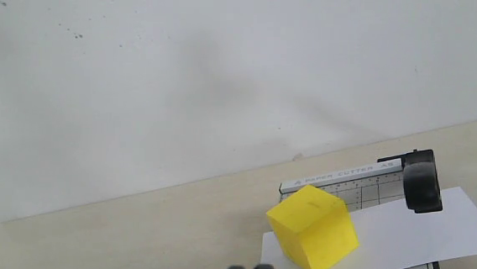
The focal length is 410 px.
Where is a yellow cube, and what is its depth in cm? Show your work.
Pixel: (312, 226)
Edge pixels: (292, 194), (337, 261)
Size in pixels = √((337 − 292)² + (261 − 194)²) = 81 px
Actual size ≈ 8.3 cm
Distance = focal length × actual size ÷ size in pixels = 410 × 8.3 ÷ 81 = 42.0 cm
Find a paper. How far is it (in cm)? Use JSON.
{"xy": [400, 239], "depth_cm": 41.4}
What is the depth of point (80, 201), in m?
0.943
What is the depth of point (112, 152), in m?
0.831
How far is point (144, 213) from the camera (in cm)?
79.6
